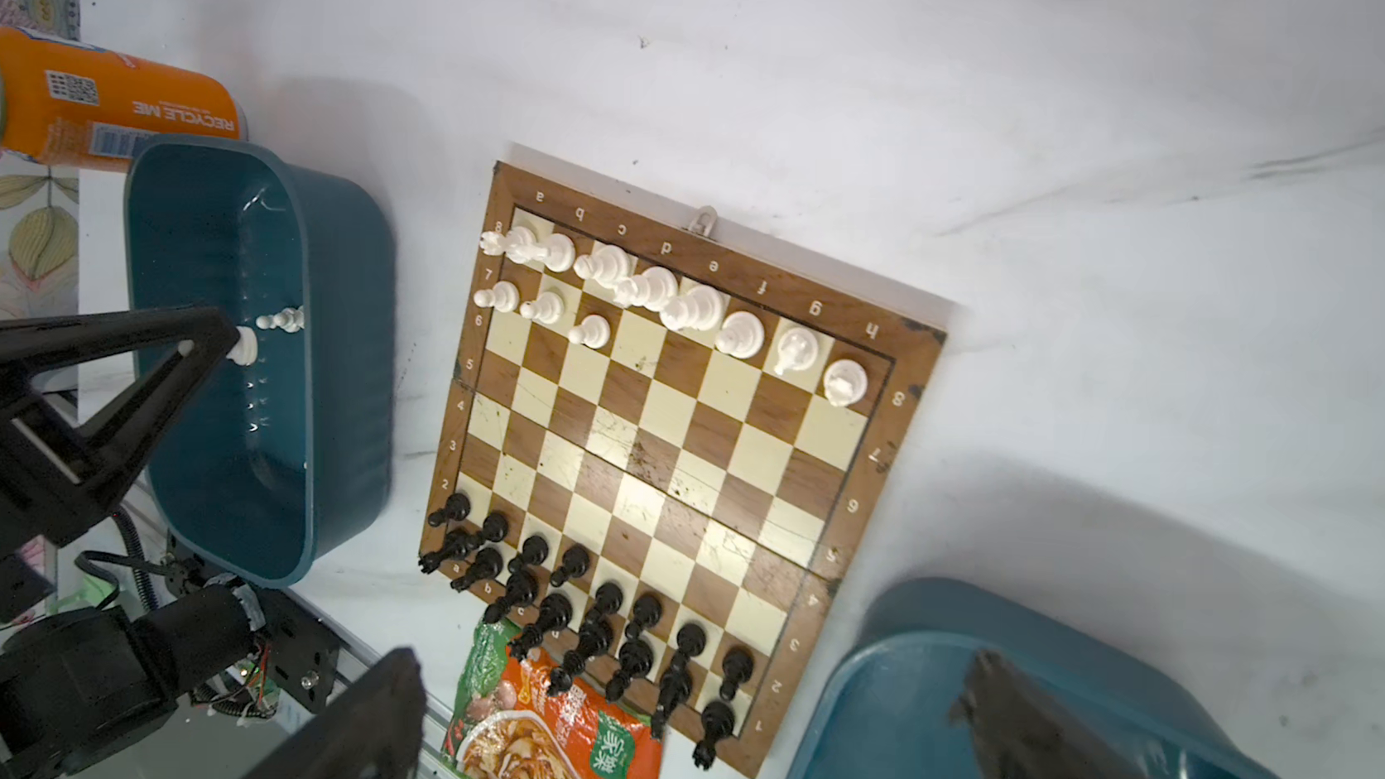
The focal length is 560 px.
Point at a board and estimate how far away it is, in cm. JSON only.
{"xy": [651, 450], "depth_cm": 28.7}
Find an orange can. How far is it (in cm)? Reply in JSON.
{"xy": [55, 98], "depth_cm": 29.3}
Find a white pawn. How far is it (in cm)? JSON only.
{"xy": [590, 334], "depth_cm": 28.4}
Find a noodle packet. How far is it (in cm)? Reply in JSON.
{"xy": [563, 754], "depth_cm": 34.6}
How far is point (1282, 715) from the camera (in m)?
0.219
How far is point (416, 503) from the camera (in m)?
0.376
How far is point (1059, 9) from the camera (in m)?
0.214
